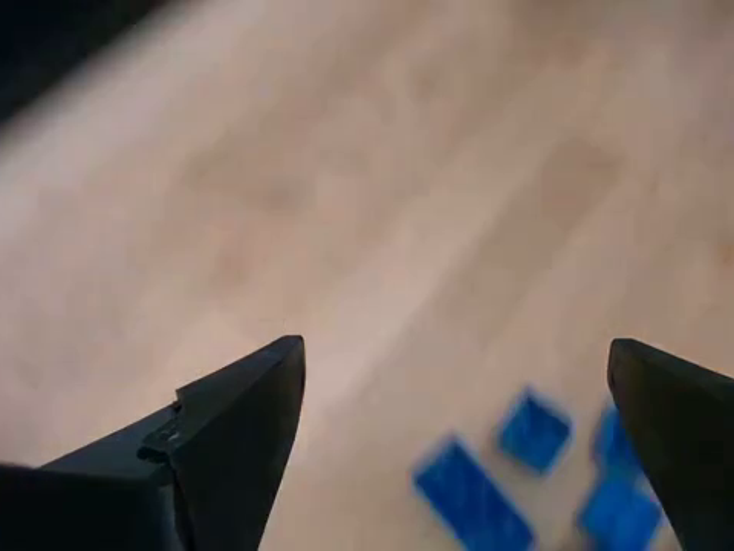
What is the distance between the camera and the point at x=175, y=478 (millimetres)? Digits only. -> 63
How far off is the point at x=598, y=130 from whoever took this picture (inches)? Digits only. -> 13.9
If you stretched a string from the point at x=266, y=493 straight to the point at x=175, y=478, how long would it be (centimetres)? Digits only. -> 3.1
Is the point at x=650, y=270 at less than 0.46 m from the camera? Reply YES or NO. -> YES
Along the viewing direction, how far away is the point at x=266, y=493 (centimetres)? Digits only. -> 9.0
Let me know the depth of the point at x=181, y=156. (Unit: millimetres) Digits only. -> 362
